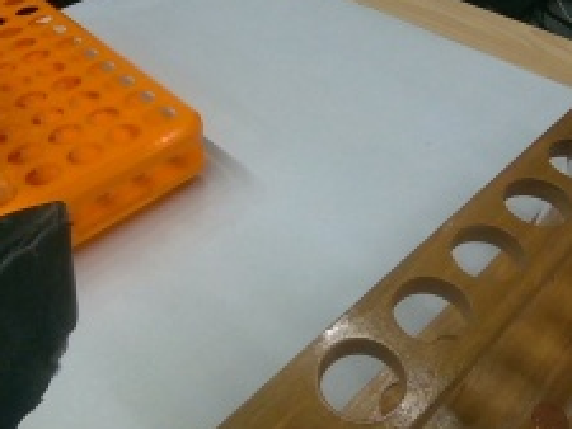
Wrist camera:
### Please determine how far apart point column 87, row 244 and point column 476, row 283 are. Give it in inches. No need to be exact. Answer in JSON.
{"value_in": 8}

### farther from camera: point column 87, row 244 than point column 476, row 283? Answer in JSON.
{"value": true}

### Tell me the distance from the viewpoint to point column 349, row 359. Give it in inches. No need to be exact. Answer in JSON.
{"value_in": 10}

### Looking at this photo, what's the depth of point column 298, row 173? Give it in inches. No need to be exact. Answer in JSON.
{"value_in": 13}

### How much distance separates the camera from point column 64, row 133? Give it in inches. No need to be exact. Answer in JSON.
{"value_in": 11}

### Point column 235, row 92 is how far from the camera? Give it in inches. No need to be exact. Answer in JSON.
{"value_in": 15}

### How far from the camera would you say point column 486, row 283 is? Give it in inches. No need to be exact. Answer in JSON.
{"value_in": 6}

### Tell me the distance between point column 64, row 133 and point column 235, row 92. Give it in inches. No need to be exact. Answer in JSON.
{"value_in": 5}

